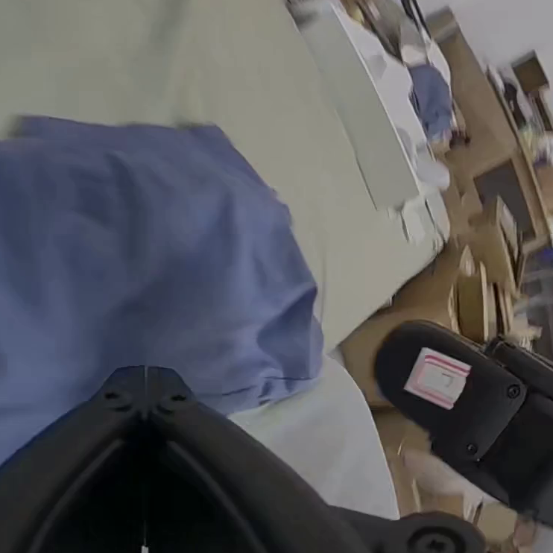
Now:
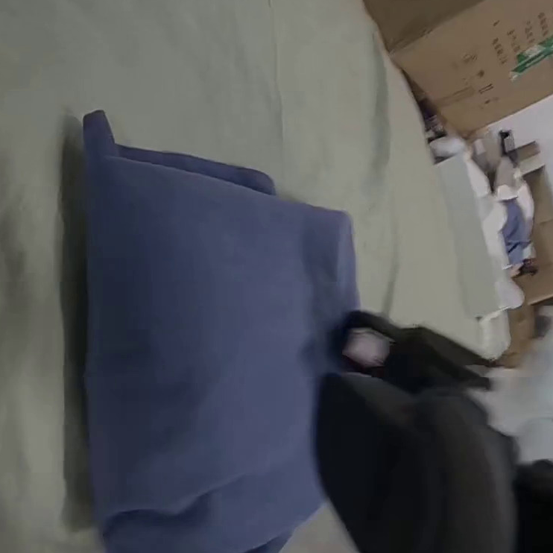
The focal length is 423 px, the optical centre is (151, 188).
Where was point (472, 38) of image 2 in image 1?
out of view
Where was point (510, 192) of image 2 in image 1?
[419, 55]
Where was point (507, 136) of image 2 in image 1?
[410, 0]
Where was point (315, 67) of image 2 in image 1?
out of view
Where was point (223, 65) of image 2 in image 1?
out of view
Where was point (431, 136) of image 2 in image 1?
out of view
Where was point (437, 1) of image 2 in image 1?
out of view
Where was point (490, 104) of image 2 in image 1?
out of view
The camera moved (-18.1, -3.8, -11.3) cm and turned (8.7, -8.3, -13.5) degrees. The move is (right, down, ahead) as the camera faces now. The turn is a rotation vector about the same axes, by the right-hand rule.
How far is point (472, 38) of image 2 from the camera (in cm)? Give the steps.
Same point in image 1: out of view, so can't triangulate
Estimated depth ≈ 65.0 cm
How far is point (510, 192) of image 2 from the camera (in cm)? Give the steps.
Same point in image 1: (419, 55)
Lens distortion: too large to triangulate
Estimated depth ≈ 85.2 cm
